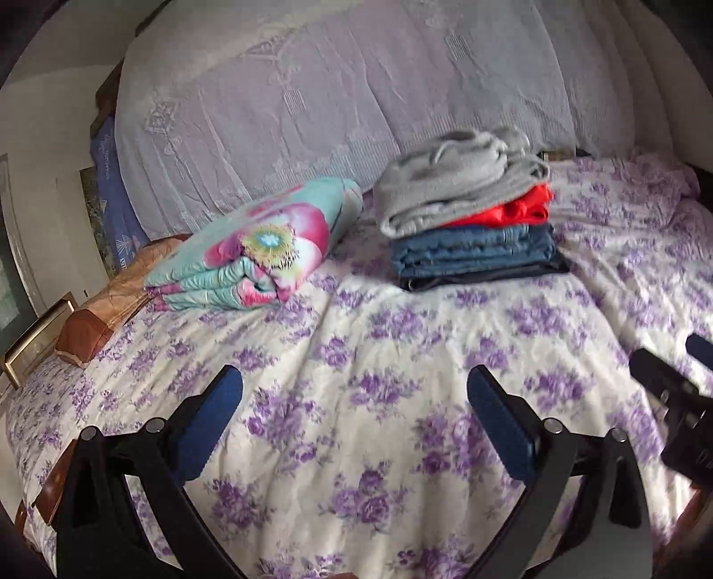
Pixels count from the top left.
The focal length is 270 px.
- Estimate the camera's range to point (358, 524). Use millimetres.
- ~133 mm
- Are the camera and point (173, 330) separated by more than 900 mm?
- nope
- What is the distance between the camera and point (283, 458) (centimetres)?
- ~18.8 cm
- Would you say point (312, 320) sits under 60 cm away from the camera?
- yep
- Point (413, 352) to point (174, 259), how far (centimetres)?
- ~52.7 cm
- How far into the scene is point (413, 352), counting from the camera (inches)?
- ~10.5 in
